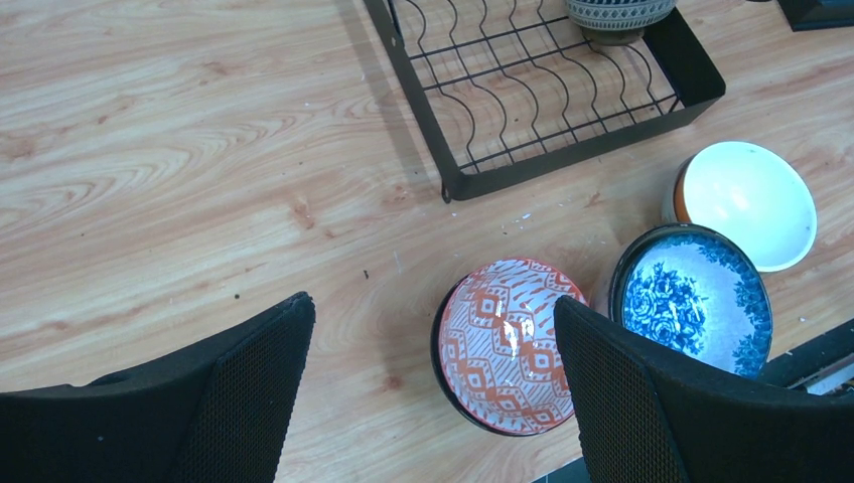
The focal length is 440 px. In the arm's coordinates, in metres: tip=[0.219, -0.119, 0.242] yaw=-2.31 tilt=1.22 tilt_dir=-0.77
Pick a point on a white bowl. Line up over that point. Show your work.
White bowl: pixel (745, 191)
Where the gripper would land: (407, 360)
Error right in the picture ≈ 0.302 m
Error up in the picture ≈ 0.155 m
Picture right, in the arm's axes = (cos(yaw), sin(yaw)) = (cos(-2.31), sin(-2.31)) = (-0.674, -0.739)
Picture up, in the arm's axes = (-sin(yaw), cos(yaw)) = (0.739, -0.674)
Move = error right × picture right + error up × picture up = 0.302 × (-0.674, -0.739) + 0.155 × (0.739, -0.674) = (-0.089, -0.328) m
Target = tip + move = (0.219, -0.119) + (-0.089, -0.328) = (0.130, -0.447) m
Length of the move = √((-0.089)² + (-0.328)²) = 0.340 m
Already lined up (within 0.02 m)? 0.340 ≥ 0.02, so no
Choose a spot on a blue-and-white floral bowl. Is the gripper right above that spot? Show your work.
Blue-and-white floral bowl: pixel (683, 294)
Where the gripper would land: (407, 360)
Error right in the picture ≈ 0.218 m
Error up in the picture ≈ 0.052 m
Picture right, in the arm's axes = (cos(yaw), sin(yaw)) = (cos(-2.31), sin(-2.31)) = (-0.674, -0.739)
Picture up, in the arm's axes = (-sin(yaw), cos(yaw)) = (0.739, -0.674)
Move = error right × picture right + error up × picture up = 0.218 × (-0.674, -0.739) + 0.052 × (0.739, -0.674) = (-0.109, -0.196) m
Target = tip + move = (0.219, -0.119) + (-0.109, -0.196) = (0.110, -0.315) m
Length of the move = √((-0.109)² + (-0.196)²) = 0.224 m
Lined up (within 0.02 m)? 0.224 ≥ 0.02, so no
